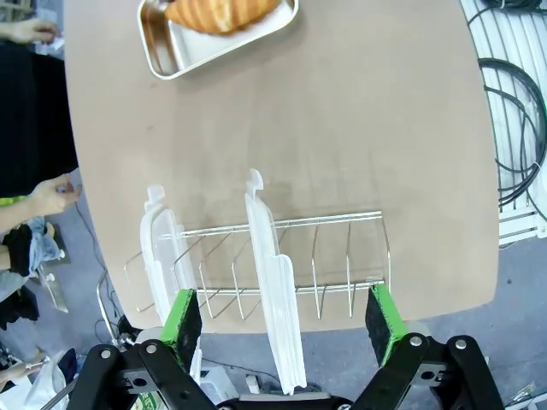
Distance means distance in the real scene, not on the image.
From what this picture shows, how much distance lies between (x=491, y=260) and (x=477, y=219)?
0.063 metres

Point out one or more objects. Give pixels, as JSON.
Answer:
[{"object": "wire rack", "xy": [342, 224]}]

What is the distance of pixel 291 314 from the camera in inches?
8.26

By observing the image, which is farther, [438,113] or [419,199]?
[419,199]

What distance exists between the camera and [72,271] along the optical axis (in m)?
1.793

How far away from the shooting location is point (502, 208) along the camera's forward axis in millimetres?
420

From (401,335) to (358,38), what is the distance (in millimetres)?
318

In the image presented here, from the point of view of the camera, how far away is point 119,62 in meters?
0.384

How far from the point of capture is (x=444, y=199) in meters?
0.323

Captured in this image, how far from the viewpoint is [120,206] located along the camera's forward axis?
0.439 m

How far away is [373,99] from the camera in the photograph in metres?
0.318

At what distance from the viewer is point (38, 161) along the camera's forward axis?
547 mm

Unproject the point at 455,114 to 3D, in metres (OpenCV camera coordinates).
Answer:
(0.203, -0.104, 0.297)

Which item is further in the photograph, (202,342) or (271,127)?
(202,342)

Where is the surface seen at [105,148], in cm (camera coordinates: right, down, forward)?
(-26.0, -8.9, 42.2)

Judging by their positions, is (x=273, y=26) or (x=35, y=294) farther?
(x=35, y=294)

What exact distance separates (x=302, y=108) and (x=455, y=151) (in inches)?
7.26

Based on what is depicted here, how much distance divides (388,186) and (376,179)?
16mm
